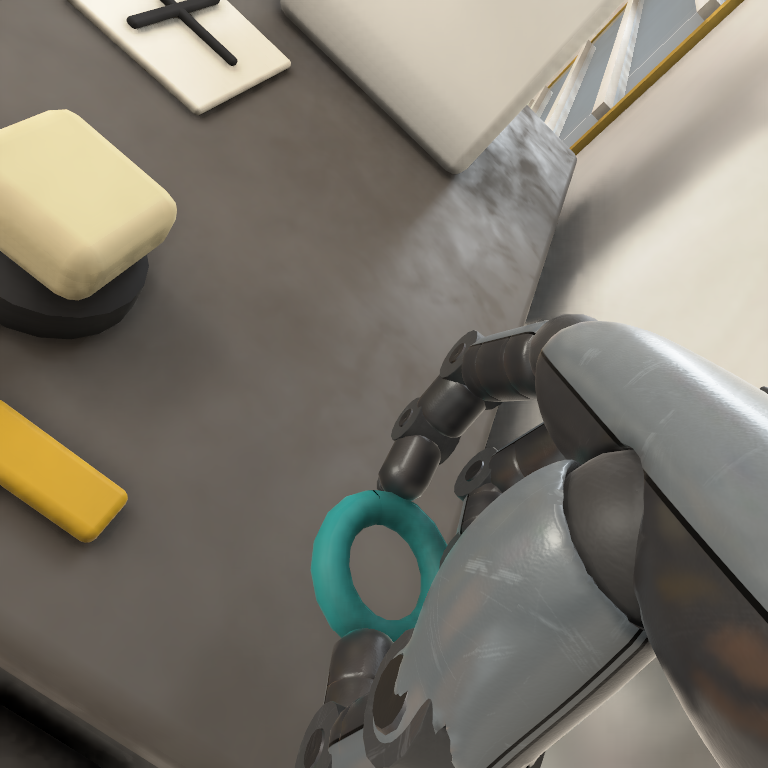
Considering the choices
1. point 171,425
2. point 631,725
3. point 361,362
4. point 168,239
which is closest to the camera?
point 631,725

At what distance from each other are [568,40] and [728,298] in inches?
6.80

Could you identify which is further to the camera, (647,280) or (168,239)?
(647,280)

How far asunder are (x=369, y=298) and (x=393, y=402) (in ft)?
0.191

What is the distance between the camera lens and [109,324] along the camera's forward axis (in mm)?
209

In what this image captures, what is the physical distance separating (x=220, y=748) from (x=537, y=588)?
132mm

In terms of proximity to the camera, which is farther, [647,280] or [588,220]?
[588,220]

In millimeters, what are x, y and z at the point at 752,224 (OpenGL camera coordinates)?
(188, 81, -312)

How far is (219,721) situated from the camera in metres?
0.173

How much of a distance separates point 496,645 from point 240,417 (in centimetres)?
15.9

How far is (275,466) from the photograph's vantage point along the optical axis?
225 mm

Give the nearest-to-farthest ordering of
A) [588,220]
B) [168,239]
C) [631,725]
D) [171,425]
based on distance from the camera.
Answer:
[631,725] → [171,425] → [168,239] → [588,220]

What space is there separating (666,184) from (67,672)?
0.469 meters

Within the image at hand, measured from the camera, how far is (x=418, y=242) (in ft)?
1.165

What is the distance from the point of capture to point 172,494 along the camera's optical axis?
197 mm

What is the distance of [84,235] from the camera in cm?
17.2

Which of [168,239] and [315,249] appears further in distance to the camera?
[315,249]

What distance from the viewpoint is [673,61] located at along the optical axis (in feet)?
2.289

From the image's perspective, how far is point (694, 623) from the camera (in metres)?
0.063

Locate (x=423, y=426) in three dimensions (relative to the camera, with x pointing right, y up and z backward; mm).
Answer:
(12, -13, -181)

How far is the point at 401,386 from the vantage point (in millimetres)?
286

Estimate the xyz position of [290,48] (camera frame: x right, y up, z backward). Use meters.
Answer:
(-0.058, 0.206, -0.376)

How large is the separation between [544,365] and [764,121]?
377 mm
